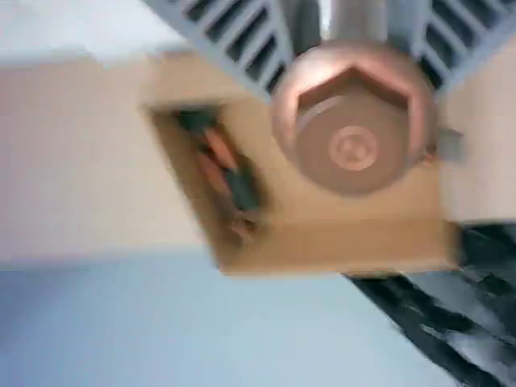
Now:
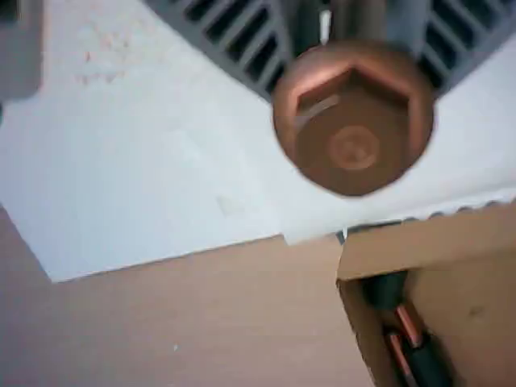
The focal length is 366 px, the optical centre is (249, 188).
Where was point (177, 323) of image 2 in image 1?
out of view
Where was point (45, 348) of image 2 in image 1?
out of view
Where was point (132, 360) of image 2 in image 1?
out of view
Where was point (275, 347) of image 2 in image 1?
out of view
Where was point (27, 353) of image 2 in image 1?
out of view
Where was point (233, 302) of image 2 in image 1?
out of view
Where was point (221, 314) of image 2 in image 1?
out of view
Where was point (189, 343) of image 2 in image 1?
out of view
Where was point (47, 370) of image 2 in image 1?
out of view
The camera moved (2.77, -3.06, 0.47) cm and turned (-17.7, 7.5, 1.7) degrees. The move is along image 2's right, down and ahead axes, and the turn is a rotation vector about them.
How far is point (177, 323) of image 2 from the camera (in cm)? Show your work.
In image 1: out of view, so can't triangulate
Depth by eye ≈ 33.7 cm
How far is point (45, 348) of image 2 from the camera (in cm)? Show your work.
In image 1: out of view, so can't triangulate
Depth by eye ≈ 30.9 cm
